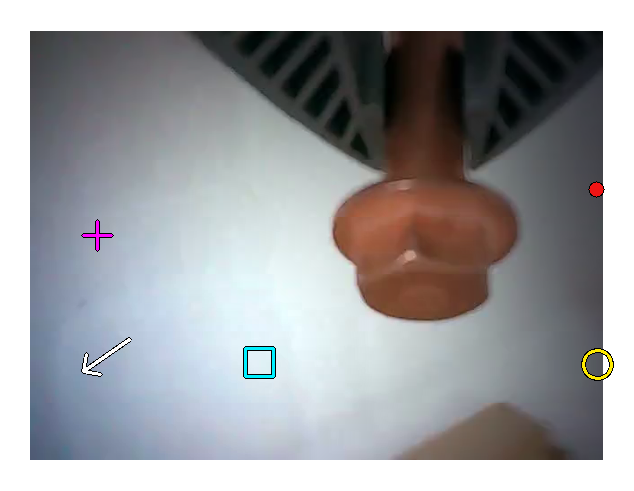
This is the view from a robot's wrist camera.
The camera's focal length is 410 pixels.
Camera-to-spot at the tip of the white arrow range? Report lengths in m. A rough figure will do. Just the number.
0.22
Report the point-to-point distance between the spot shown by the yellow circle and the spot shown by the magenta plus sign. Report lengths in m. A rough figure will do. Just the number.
0.25
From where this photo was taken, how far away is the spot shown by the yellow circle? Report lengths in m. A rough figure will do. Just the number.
0.19
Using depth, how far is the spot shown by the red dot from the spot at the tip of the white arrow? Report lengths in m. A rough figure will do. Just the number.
0.27
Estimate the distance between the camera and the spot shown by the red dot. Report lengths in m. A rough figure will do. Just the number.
0.18
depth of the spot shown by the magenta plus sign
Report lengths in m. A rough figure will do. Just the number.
0.21
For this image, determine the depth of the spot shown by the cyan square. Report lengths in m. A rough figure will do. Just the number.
0.21
